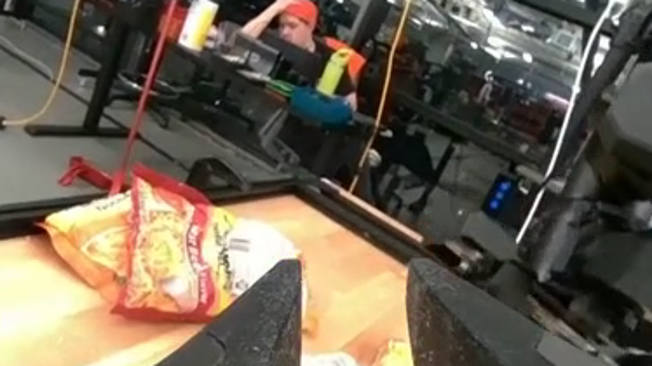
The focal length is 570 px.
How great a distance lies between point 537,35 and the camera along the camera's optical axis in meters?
3.402

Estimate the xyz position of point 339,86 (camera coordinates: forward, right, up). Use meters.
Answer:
(2.475, 0.054, 0.423)

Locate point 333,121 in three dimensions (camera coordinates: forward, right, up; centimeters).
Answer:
(219.2, 2.7, 23.9)

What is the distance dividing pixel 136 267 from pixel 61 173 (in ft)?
7.608

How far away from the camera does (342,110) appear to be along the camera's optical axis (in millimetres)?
2257

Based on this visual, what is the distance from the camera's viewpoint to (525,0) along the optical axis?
3.326m

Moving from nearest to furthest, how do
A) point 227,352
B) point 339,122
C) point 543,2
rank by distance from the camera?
point 227,352 < point 339,122 < point 543,2

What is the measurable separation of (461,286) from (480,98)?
11.820ft

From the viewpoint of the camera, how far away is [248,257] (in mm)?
543

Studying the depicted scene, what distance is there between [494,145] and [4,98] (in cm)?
284.2

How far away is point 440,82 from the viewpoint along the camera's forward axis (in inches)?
140.81

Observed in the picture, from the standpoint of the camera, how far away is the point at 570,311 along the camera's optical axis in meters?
0.346

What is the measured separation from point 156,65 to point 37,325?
6.953 feet

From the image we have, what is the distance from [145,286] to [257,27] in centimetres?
221.5

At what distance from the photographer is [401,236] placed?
887mm

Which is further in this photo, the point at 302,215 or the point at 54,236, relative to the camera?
the point at 302,215

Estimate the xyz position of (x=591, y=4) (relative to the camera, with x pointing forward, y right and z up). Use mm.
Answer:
(3246, 1501, 1012)

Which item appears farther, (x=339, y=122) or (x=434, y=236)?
(x=339, y=122)

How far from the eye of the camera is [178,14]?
2.369m

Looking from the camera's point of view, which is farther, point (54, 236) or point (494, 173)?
point (494, 173)

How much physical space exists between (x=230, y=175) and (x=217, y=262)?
0.291 metres

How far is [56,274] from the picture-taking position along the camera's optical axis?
42.5 centimetres

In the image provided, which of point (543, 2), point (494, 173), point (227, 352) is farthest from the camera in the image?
point (494, 173)
